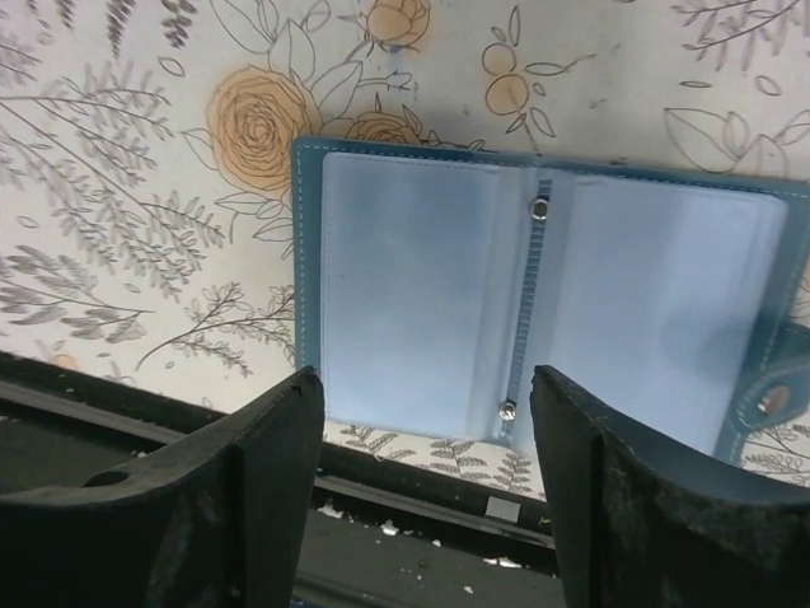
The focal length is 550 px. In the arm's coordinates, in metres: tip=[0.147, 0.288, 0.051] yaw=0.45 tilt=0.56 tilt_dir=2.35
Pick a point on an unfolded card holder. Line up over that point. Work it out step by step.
Unfolded card holder: at (649, 293)
Spot straight below the gripper: (449, 332)
Error right in the picture ≈ 0.060 m
Error up in the picture ≈ 0.018 m
Picture right, in the arm's axes = (cos(yaw), sin(yaw)) = (cos(0.45), sin(0.45)) = (0.900, 0.435)
Picture up, in the arm's axes = (-sin(yaw), cos(yaw)) = (-0.435, 0.900)
Move = error right * picture right + error up * picture up = 0.060 * (0.900, 0.435) + 0.018 * (-0.435, 0.900) = (0.046, 0.042) m
Target = tip + move = (0.147, 0.288) + (0.046, 0.042) = (0.193, 0.330) m
Length of the move = sqrt(0.046^2 + 0.042^2) = 0.062 m
Already lined up (within 0.02 m)? 0.062 >= 0.02, so no
